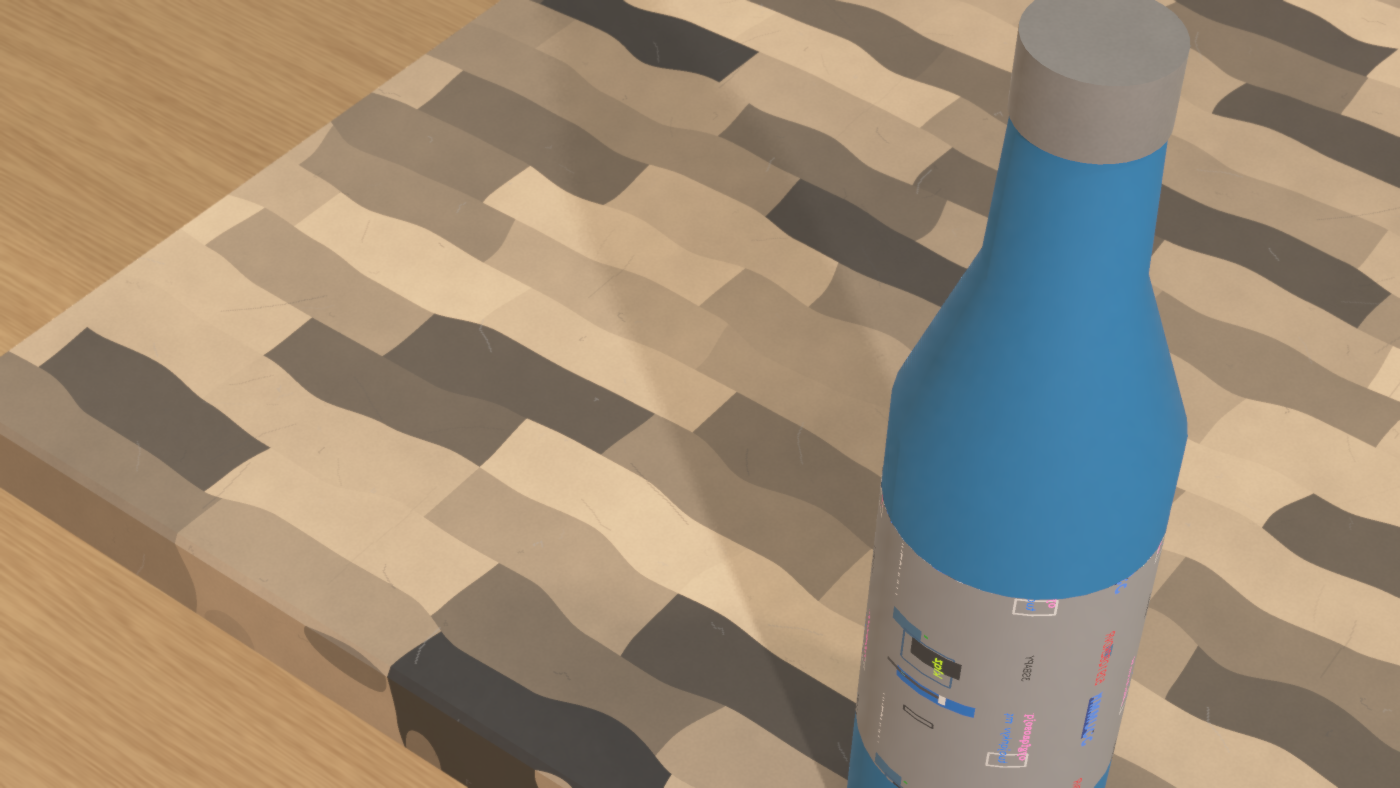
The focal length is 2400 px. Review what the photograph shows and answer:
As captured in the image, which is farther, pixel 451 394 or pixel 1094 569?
pixel 451 394

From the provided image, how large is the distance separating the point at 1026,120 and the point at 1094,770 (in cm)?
17.4

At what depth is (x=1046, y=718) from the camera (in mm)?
508

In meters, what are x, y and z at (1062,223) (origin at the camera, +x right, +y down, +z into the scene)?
(0.065, -0.031, 0.432)

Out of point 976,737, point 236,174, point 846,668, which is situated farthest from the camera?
point 236,174

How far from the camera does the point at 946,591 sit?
1.598ft

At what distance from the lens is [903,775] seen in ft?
1.752

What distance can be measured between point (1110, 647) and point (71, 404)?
1.049ft

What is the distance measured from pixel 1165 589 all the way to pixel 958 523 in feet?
0.593

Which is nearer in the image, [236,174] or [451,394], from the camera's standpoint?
[451,394]

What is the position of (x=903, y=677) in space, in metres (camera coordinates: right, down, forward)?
(0.044, 0.061, 0.514)

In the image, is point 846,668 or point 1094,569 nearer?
point 1094,569

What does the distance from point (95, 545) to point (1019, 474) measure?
0.315 m

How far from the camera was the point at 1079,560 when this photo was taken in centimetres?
47.3

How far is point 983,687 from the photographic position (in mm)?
501

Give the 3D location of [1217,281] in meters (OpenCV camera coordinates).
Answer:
(0.156, -0.034, 0.726)

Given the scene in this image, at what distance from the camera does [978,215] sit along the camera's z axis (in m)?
0.745

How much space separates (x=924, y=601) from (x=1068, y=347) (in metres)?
0.072

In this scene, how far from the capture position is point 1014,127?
431 millimetres

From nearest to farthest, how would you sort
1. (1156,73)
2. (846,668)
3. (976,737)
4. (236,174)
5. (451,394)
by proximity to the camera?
(1156,73) < (976,737) < (846,668) < (451,394) < (236,174)

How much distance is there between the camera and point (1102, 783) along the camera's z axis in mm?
546

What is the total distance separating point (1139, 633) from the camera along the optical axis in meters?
0.512

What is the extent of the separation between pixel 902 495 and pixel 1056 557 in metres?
0.034
